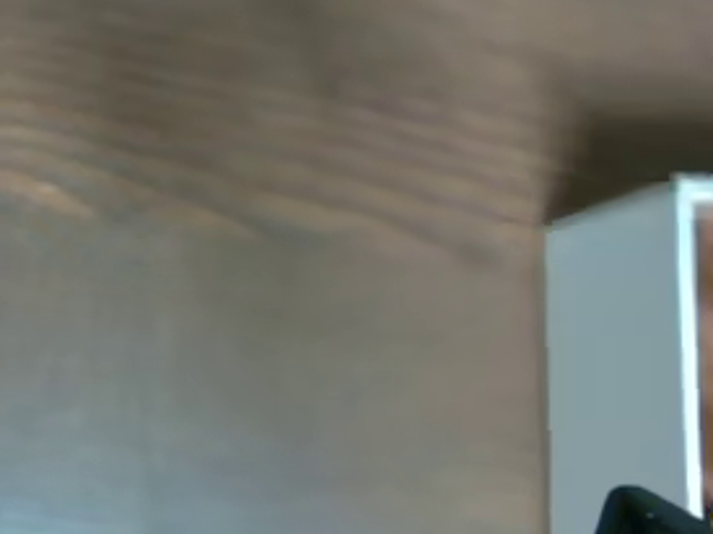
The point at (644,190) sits 16.5 in from the camera.
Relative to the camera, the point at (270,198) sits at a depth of 14.7 in.
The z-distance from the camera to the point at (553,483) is 15.2 in.
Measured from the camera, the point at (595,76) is 16.5 in away.
